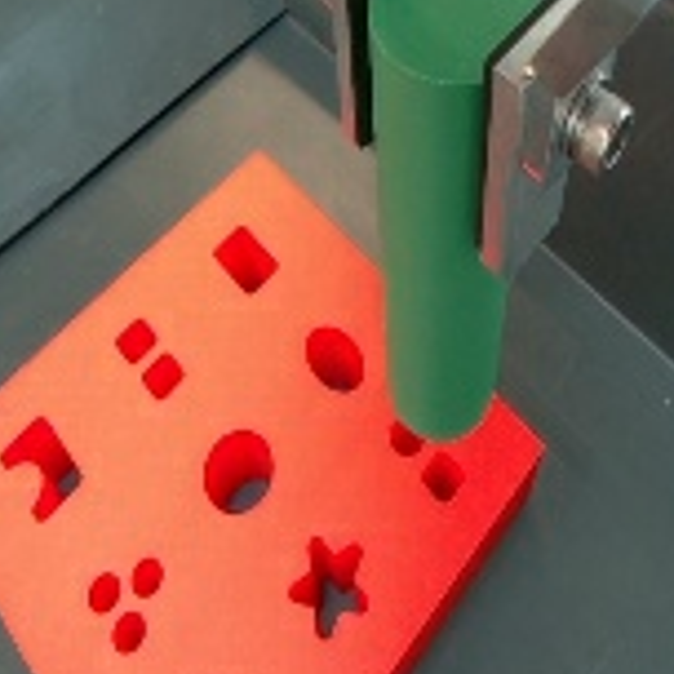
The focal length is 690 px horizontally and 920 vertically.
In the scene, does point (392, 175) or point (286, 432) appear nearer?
point (392, 175)

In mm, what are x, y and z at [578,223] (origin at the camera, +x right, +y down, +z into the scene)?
(155, -54, 428)

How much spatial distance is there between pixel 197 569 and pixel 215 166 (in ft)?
0.80

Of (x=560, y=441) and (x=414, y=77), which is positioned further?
(x=560, y=441)

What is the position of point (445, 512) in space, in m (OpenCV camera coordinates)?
(0.054, 0.065, 0.341)

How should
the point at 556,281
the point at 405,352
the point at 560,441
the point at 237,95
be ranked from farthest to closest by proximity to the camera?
1. the point at 237,95
2. the point at 556,281
3. the point at 560,441
4. the point at 405,352

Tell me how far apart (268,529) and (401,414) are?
0.17 m

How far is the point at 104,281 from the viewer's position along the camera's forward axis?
472 millimetres

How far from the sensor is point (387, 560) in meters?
0.33

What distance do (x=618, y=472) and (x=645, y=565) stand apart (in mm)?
43

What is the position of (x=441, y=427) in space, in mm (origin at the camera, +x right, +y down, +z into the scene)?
(29, 18, 186)

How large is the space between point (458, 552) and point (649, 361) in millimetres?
177

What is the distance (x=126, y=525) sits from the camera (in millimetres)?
352

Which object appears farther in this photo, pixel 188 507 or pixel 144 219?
pixel 144 219

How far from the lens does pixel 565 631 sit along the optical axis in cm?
36.1

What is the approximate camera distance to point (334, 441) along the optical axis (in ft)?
1.18

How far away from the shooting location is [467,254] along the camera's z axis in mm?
141

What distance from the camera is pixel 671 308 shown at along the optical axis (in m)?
0.40

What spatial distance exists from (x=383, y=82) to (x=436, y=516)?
0.24 m

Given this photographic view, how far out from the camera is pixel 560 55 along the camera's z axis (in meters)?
0.10

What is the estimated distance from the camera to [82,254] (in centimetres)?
48.1

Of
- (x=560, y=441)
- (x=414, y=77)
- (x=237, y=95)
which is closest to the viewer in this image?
(x=414, y=77)

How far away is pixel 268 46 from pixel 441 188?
46.0 centimetres
